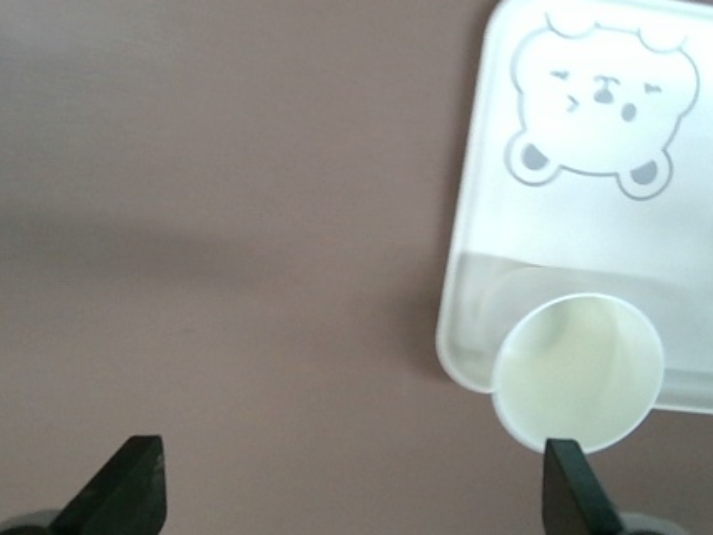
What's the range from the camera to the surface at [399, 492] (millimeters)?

Approximately 388mm

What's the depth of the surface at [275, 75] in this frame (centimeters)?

Approximately 32.6cm

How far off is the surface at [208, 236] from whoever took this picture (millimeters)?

Approximately 346mm

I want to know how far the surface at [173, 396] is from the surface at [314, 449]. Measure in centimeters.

Approximately 8.5cm

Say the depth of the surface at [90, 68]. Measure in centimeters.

Approximately 32.3cm

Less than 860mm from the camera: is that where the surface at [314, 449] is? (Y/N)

Y

